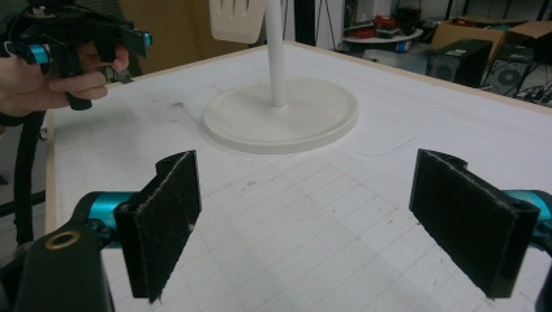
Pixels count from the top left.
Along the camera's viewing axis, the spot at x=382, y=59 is 2481 mm out.
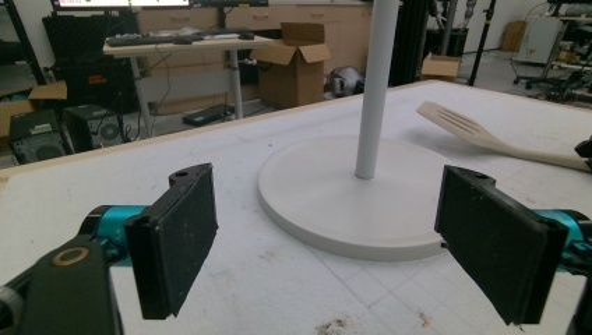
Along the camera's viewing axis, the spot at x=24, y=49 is 2073 mm out.
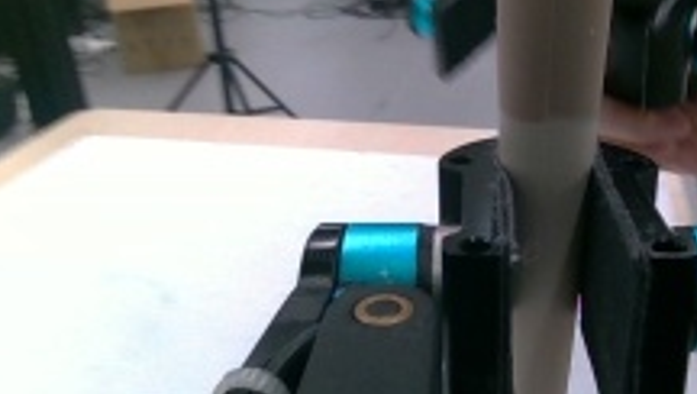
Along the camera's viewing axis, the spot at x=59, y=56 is 1407 mm out.
